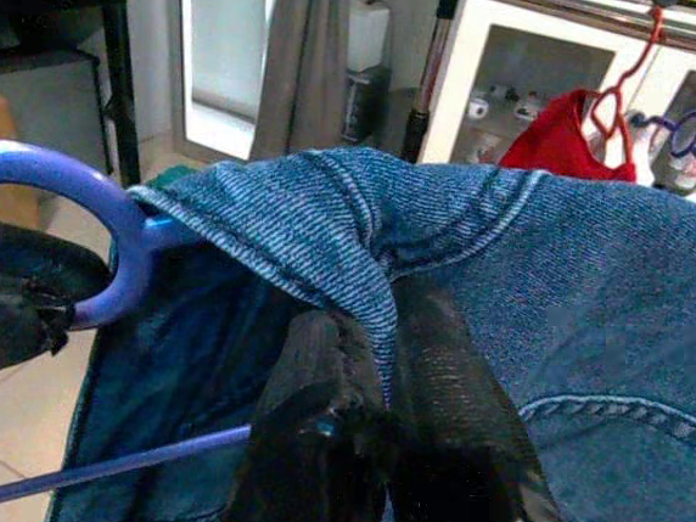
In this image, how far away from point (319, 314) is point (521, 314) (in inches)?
1.90

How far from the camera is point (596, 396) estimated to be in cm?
11.8

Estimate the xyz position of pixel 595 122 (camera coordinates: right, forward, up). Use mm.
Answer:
(257, 518, 144)

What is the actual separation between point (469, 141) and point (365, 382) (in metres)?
1.052

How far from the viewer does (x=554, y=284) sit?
0.324 feet

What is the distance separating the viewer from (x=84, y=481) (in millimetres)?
115

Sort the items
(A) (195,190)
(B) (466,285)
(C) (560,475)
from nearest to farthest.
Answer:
1. (A) (195,190)
2. (B) (466,285)
3. (C) (560,475)

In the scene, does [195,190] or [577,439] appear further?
[577,439]

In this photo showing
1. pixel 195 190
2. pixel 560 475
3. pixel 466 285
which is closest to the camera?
pixel 195 190

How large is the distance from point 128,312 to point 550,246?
0.267 ft

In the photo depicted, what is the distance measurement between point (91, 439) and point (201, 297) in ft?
0.158

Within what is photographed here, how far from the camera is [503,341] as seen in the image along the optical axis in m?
0.107

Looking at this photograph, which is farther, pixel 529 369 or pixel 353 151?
pixel 529 369

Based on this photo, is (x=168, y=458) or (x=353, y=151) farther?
(x=168, y=458)

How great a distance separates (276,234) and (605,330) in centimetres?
7.7

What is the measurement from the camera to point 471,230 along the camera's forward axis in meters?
0.092

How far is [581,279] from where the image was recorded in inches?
3.88

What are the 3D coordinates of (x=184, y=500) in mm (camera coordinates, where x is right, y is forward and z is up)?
(-44, 131, -64)

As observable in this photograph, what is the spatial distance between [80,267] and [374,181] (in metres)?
0.055

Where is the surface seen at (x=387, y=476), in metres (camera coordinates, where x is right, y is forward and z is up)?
(0.005, 0.062, -0.027)

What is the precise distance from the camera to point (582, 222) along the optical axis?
9.1 cm

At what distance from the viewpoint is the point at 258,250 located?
77 mm

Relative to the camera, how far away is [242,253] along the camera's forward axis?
7.7 cm
